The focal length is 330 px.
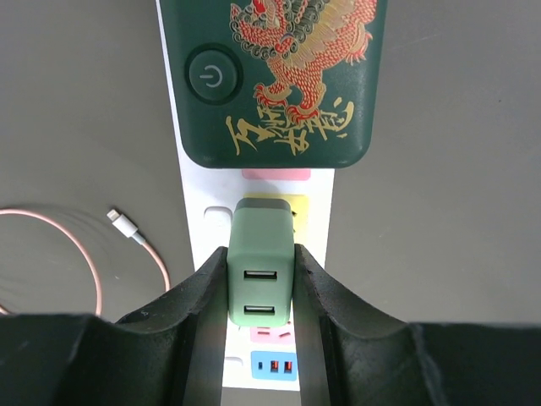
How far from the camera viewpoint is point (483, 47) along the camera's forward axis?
15.5 cm

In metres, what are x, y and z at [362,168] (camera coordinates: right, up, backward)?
(0.053, 0.021, -0.191)

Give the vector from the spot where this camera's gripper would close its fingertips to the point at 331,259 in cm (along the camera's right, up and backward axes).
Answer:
(4.5, -1.6, -7.6)

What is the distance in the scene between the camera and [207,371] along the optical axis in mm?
74

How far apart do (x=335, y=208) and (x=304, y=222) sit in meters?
0.032

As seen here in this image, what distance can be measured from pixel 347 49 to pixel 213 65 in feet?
0.124

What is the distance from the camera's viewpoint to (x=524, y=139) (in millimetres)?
175

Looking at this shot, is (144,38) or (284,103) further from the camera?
(144,38)

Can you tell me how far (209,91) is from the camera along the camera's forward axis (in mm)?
97

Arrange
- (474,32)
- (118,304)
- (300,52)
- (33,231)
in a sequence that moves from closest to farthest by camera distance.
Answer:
(300,52) → (474,32) → (33,231) → (118,304)

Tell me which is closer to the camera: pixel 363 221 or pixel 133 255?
pixel 363 221

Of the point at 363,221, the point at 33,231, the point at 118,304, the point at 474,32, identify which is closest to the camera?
the point at 474,32

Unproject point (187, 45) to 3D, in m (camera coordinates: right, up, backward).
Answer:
(-0.024, 0.045, -0.093)

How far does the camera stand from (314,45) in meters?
0.091

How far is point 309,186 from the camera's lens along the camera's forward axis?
0.567 feet

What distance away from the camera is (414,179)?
0.192 meters

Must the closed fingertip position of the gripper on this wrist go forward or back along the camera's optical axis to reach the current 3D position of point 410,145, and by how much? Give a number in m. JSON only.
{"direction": "forward", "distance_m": 0.033}

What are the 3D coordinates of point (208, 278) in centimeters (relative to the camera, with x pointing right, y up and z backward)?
(-1.9, -2.2, -10.1)

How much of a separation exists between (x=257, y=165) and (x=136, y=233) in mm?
146

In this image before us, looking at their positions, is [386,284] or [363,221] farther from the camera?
[386,284]

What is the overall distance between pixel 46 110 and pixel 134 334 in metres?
0.194

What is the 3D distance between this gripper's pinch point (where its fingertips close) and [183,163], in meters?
0.060

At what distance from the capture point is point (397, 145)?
18.2 cm

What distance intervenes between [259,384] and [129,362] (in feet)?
0.795

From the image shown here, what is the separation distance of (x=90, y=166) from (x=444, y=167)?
0.210m

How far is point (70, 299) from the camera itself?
26.5 centimetres

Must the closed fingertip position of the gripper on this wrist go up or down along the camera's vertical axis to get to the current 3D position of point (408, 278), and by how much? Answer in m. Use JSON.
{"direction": "down", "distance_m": 0.030}
